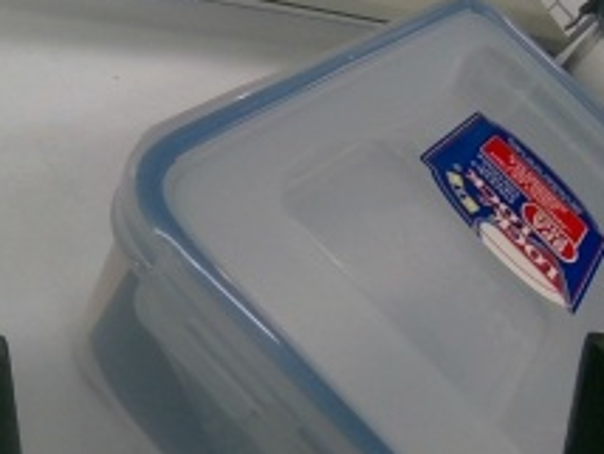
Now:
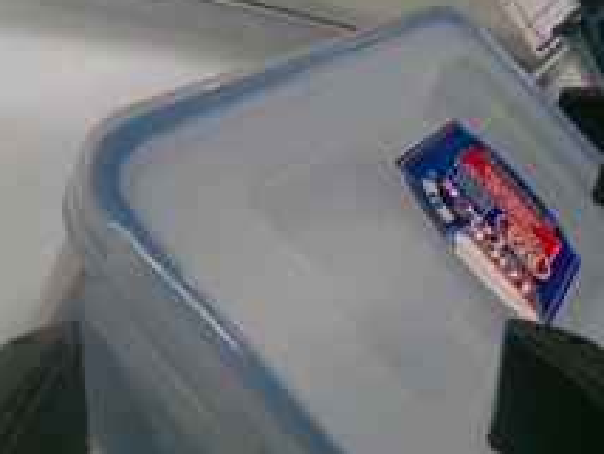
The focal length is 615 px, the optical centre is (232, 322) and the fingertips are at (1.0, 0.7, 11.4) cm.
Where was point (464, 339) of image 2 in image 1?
[491, 325]
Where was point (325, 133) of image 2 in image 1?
[353, 134]
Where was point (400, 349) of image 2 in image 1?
[431, 337]
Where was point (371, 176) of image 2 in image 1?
[396, 168]
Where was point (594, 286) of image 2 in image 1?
out of view
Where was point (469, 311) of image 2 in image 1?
[496, 298]
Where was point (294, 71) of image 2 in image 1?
[321, 74]
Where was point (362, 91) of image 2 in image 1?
[387, 90]
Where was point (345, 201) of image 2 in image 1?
[374, 198]
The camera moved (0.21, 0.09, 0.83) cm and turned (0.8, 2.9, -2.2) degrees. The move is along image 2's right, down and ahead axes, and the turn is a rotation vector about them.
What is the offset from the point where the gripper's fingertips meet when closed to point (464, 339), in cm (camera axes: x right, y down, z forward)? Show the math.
Same point in image 1: (491, 325)
Lens distortion: small
Without the rotation = (491, 325) rotated by (-0.8, -2.9, 2.2) degrees = (455, 343)
Shift in x = 455 - 464 = -9 px, too small to triangulate
Depth by eye ≈ 12.8 cm
Right of the camera = (x - centre x) · depth / focal length = (464 - 232) · 12.8 / 615 = 4.8 cm
Down from the camera = (y - centre y) · depth / focal length = (339 - 322) · 12.8 / 615 = 0.4 cm
From the fingertips = (right, down, depth) - fingertips = (4.8, 0.4, 12.8) - (1.0, 0.7, 11.4) = (3.8, -0.3, 1.4) cm
Would closing now pinch that exact spot? maybe
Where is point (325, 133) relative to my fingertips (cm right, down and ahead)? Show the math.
Same point in image 1: (353, 134)
Lens distortion: small, but the shift is too small to rely on once the turn is undone
Depth by eye ≈ 13.5 cm
Right of the camera = (x - centre x) · depth / focal length = (325 - 232) · 13.5 / 615 = 2.0 cm
Down from the camera = (y - centre y) · depth / focal length = (133 - 322) · 13.5 / 615 = -4.1 cm
From the fingertips = (right, down, depth) - fingertips = (2.0, -4.1, 13.5) - (1.0, 0.7, 11.4) = (1.0, -4.8, 2.1) cm
Would closing now pinch that exact spot? no
